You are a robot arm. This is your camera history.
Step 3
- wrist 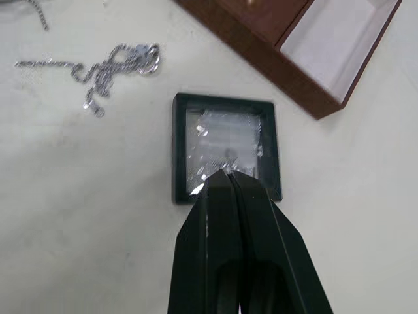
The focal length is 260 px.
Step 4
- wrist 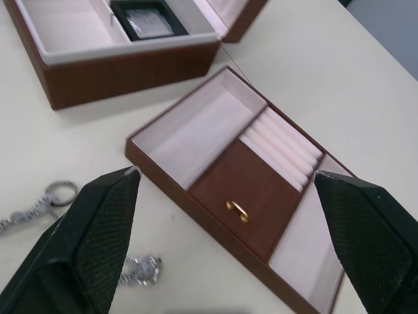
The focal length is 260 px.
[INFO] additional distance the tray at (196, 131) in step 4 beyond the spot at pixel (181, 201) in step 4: 1.9 inches
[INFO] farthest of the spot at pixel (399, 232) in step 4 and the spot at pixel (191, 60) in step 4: the spot at pixel (191, 60) in step 4
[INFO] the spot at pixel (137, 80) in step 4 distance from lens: 9.7 inches
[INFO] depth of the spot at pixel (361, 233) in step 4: 2.9 inches
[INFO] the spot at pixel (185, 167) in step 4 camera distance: 9.6 inches
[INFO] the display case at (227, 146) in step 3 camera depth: 7.0 inches
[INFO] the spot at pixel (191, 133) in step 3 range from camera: 6.8 inches
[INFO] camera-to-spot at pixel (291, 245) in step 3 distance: 2.5 inches
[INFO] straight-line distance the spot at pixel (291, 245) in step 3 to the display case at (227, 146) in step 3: 4.6 inches
